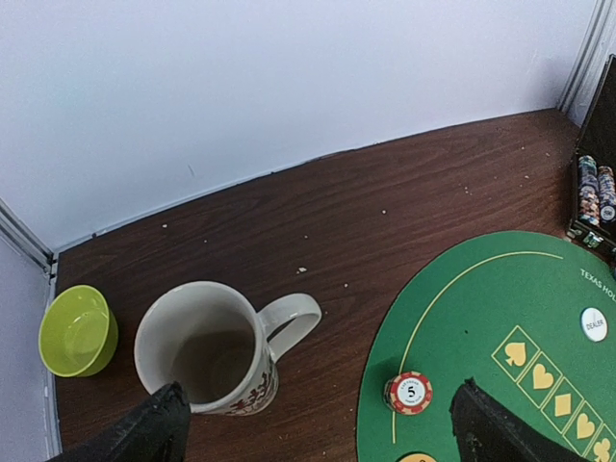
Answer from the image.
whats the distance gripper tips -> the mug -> approximately 23.0 cm
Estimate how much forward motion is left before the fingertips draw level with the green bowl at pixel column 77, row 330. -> approximately 17.9 cm
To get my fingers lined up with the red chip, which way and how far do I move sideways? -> right by 8.3 cm
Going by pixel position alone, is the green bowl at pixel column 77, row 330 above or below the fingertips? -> above
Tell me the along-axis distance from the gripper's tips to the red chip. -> approximately 12.2 cm
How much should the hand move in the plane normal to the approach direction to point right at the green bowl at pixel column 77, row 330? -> left by 30.9 cm, down by 15.4 cm
